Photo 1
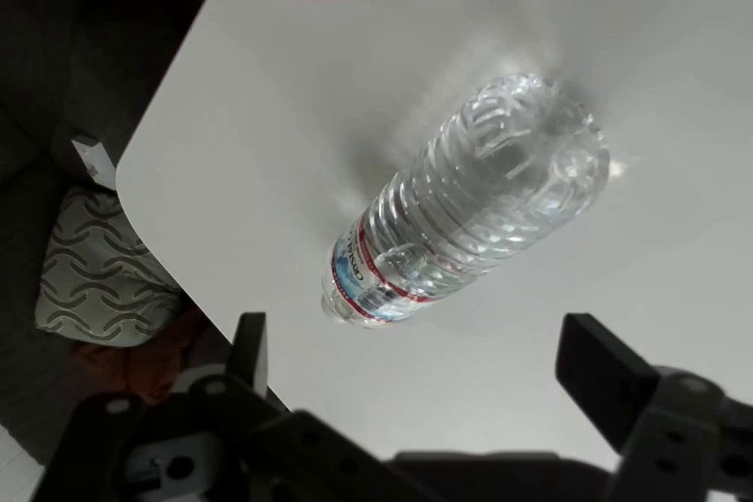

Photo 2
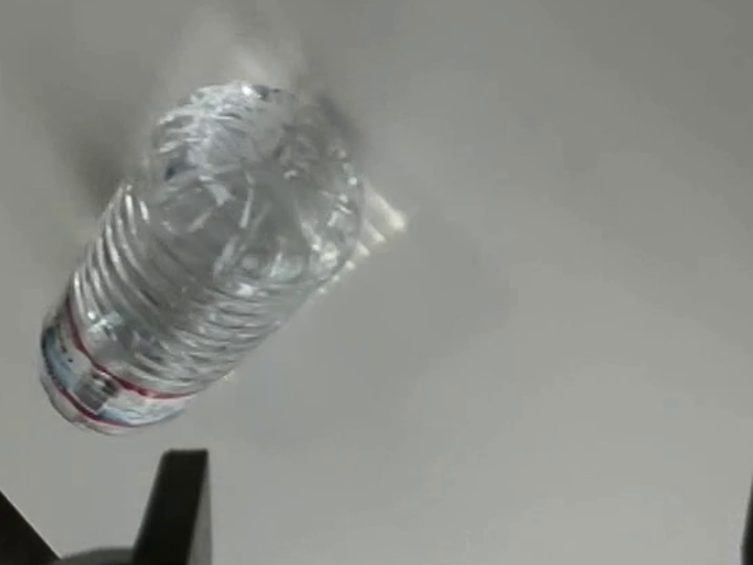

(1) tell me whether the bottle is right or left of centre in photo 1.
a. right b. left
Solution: a. right
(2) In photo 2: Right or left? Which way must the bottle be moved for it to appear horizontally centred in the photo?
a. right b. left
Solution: a. right
